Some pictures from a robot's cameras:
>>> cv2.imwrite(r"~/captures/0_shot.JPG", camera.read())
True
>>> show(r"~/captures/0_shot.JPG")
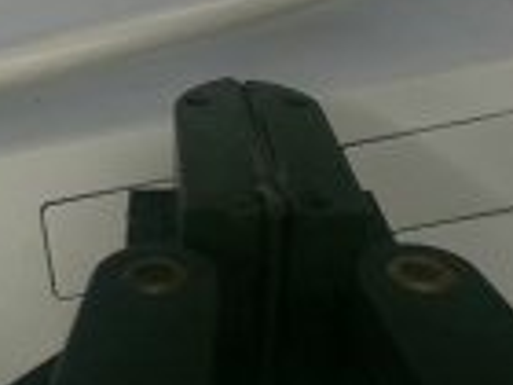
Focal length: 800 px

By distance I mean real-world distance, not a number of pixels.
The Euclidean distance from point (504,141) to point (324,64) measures 0.038 meters.
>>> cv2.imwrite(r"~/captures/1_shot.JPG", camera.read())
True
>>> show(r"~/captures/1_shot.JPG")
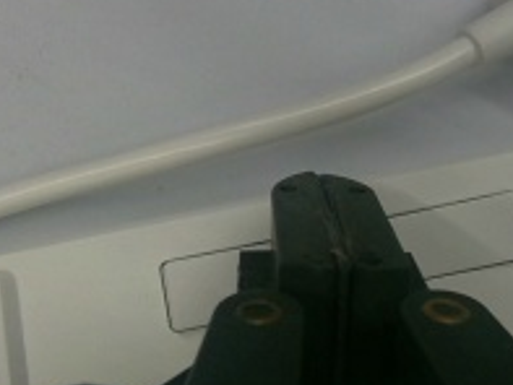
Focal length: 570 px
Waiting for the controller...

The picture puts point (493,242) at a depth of 0.110 meters.
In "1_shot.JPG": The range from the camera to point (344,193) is 0.092 meters.
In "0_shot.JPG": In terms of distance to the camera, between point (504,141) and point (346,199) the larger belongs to point (504,141).
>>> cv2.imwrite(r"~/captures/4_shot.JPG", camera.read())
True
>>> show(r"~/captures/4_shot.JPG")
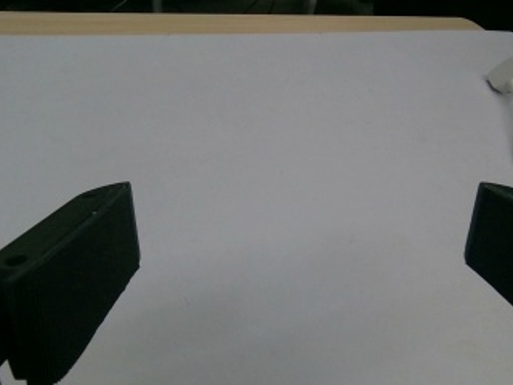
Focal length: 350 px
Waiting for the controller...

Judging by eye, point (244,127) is 0.301 meters from the camera.
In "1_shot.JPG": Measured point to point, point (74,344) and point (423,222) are 0.072 meters apart.
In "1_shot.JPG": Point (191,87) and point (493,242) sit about 0.082 meters from each other.
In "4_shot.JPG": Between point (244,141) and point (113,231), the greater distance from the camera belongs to point (244,141).
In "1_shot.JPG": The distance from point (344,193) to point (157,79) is 0.074 meters.
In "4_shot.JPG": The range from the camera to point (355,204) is 0.262 meters.
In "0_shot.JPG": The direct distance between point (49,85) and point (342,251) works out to 0.081 meters.
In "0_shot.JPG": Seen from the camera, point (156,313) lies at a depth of 0.068 meters.
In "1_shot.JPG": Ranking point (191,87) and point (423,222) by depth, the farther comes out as point (191,87).
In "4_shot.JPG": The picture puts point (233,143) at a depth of 0.286 meters.
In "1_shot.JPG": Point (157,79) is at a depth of 0.147 meters.
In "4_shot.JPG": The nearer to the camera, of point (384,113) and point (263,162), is point (263,162).
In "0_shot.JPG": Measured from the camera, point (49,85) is 0.139 meters away.
